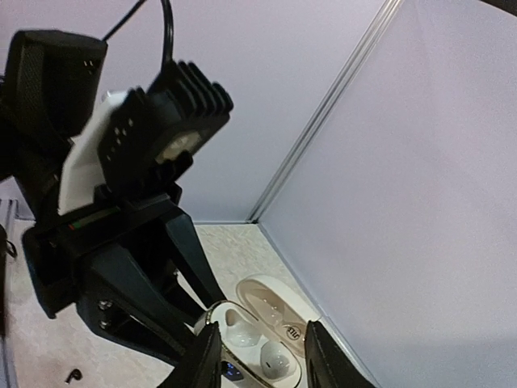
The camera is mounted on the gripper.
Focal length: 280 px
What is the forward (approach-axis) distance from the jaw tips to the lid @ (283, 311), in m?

Roughly 0.014 m.

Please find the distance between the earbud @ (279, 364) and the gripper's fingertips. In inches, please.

Roughly 0.7 in.

